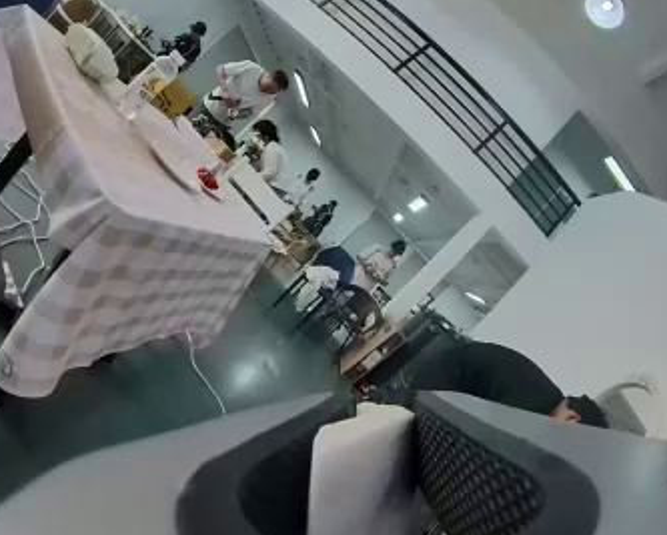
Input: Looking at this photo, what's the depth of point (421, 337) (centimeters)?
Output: I'd estimate 268.8 centimeters.
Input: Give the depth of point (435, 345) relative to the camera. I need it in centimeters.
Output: 258.3 centimeters, roughly.
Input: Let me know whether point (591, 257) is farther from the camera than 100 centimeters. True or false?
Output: True
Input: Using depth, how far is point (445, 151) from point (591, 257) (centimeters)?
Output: Around 206.8 centimeters, point to point.
